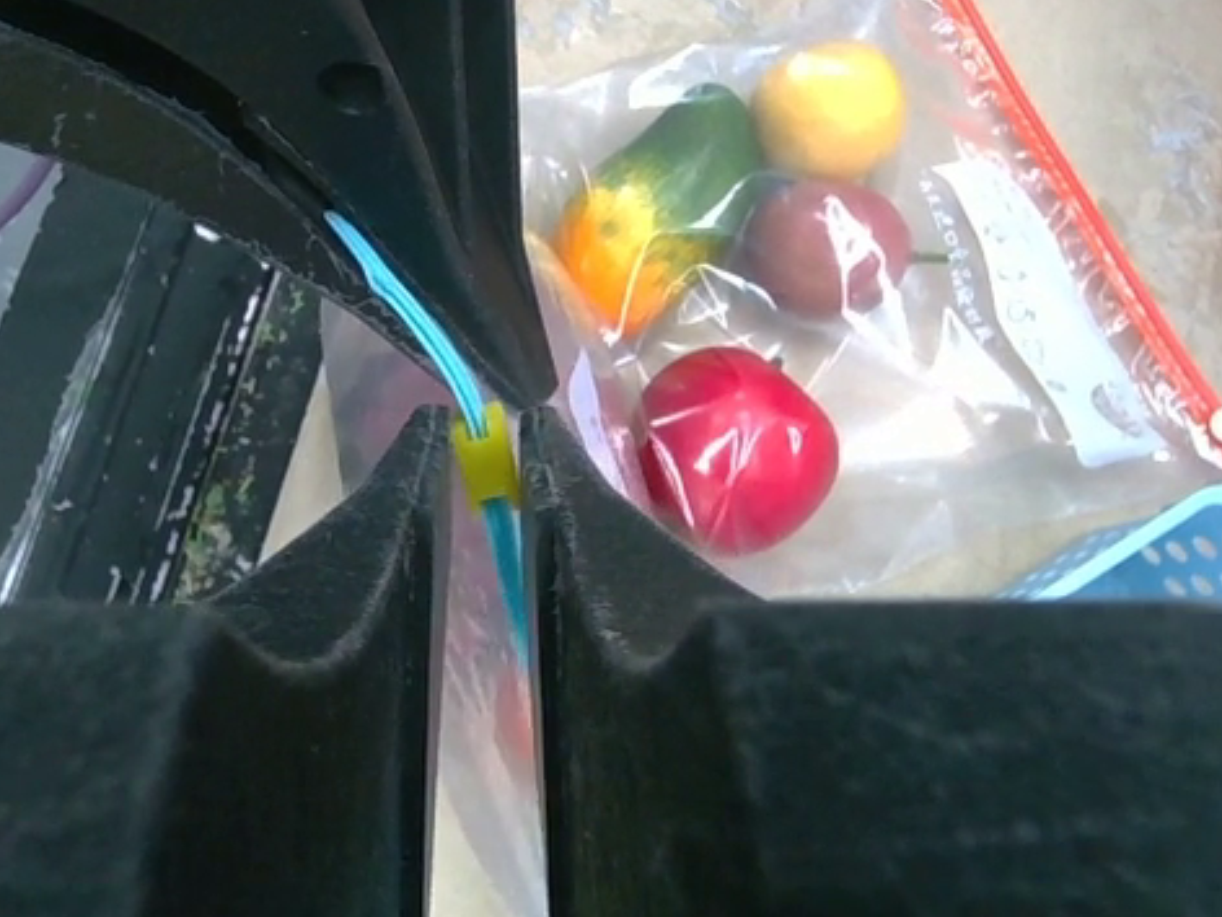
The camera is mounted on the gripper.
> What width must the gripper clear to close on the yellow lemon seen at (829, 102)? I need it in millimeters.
60 millimeters
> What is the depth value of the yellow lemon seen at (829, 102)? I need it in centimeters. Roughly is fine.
42 centimeters
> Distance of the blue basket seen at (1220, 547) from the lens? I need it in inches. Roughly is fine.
14 inches
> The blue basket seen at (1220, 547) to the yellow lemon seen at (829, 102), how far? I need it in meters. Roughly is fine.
0.22 meters
